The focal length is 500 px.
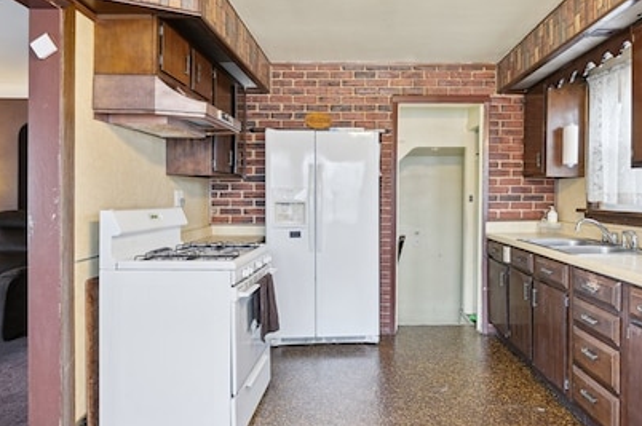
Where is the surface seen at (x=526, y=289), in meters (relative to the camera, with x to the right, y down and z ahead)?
(1.36, 0.51, 3.18)

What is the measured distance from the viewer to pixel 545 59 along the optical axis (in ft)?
10.2

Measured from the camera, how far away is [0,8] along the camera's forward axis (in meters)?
3.26

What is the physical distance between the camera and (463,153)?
5073 millimetres

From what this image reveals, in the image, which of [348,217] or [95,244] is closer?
[95,244]

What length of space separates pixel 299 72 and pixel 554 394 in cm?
316

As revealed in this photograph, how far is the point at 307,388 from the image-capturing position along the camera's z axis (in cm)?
316

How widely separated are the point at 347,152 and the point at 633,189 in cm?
201

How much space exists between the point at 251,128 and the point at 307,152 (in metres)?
0.74

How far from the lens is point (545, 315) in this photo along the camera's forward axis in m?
2.85

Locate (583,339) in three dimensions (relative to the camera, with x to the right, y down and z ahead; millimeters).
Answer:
(1314, 629, 2371)

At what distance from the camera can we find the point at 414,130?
490 centimetres

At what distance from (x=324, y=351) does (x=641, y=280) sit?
250cm

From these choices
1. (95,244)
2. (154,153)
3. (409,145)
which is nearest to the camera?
(95,244)

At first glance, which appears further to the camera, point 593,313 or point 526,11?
point 526,11

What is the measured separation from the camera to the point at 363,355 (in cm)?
377

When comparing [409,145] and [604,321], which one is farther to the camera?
[409,145]

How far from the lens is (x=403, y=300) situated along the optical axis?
17.6ft

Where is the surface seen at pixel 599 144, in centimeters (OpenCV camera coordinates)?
(199, -49, 336)

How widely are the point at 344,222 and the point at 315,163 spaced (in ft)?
1.70

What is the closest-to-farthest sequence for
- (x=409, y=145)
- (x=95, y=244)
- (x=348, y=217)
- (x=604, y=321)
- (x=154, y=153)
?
(x=604, y=321), (x=95, y=244), (x=154, y=153), (x=348, y=217), (x=409, y=145)

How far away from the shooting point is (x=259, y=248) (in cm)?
307

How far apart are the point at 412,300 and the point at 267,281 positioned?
110 inches
